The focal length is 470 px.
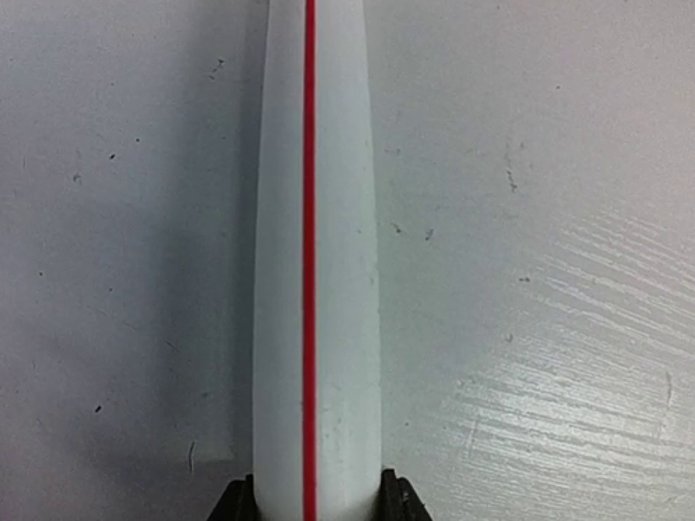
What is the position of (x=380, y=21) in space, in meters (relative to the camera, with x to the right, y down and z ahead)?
(0.010, -0.071, 0.129)

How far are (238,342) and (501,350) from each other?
61 mm

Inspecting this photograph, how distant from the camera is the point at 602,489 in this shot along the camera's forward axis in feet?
0.31

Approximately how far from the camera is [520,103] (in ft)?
0.39

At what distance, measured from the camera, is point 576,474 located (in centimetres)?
9.5

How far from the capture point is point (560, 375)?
102mm

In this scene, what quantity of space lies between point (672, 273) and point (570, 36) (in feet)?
0.25

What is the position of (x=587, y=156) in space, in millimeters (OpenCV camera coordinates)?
(65, -28, 115)

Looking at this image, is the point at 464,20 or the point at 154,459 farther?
the point at 464,20

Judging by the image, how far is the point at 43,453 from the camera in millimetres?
102

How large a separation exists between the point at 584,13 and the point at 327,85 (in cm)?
9.1

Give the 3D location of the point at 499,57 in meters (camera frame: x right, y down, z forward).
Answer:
(0.044, -0.058, 0.124)

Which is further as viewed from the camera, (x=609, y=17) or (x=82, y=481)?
(x=609, y=17)

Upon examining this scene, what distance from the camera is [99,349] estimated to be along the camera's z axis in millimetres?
109

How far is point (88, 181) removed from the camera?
0.12 metres

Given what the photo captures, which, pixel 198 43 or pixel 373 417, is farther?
pixel 198 43

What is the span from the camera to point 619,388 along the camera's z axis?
3.92 inches

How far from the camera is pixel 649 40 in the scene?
0.12 m

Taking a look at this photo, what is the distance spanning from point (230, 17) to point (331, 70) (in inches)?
1.75

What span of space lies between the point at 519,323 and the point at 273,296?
5.7cm

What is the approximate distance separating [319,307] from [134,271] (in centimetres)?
5.1
